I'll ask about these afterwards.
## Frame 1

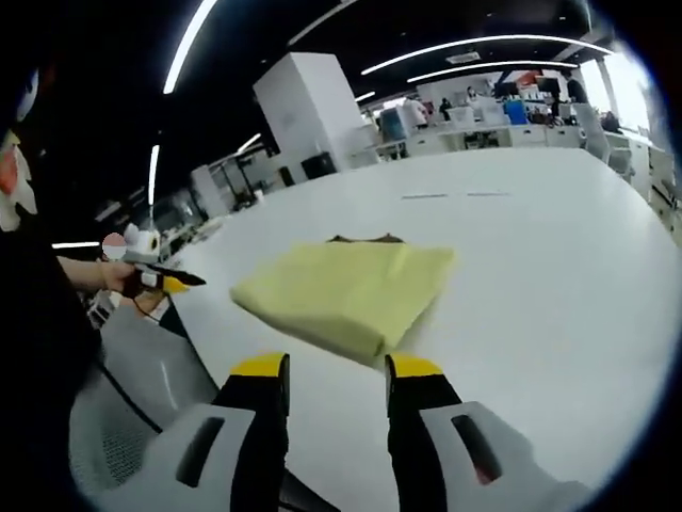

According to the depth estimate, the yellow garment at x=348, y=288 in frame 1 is 0.301 m from the camera.
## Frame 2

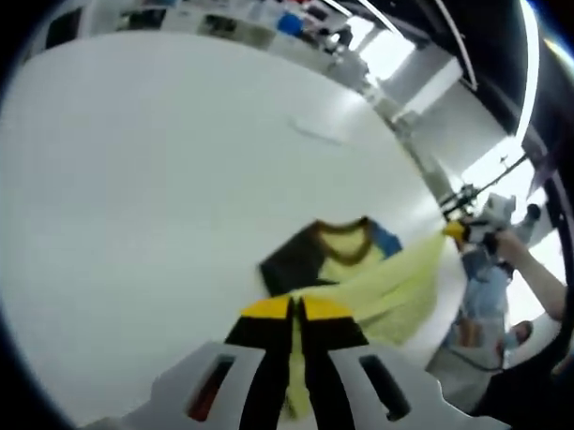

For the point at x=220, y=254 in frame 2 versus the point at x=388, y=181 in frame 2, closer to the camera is the point at x=220, y=254 in frame 2.
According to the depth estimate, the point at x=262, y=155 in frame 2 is 0.304 m from the camera.
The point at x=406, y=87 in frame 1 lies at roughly 4.900 m from the camera.
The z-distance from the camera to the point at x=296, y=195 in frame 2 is 0.298 m.
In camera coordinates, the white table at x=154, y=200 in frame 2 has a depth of 0.186 m.
